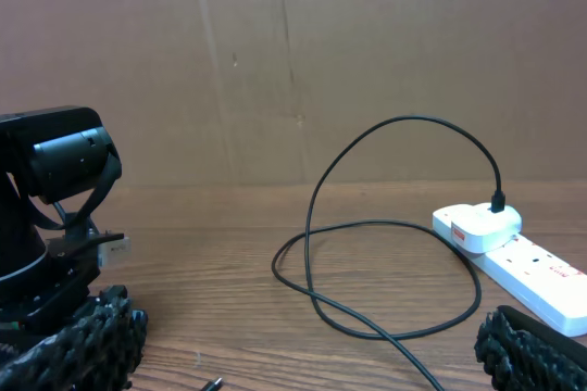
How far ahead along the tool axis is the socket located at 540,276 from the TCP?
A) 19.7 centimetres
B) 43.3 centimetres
A
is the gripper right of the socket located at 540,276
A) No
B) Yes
A
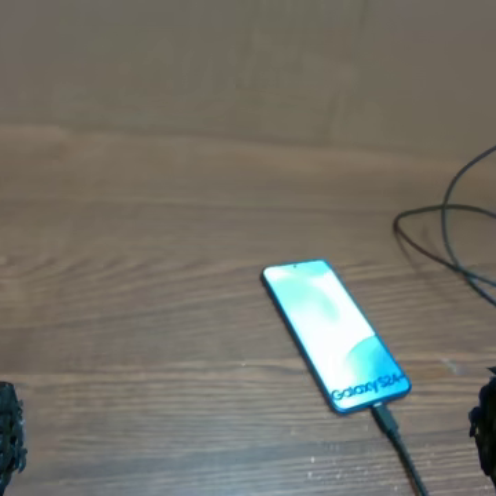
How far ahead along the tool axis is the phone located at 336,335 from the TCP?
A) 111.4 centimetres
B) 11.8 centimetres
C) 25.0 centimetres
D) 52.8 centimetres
C
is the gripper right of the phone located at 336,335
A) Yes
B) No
B
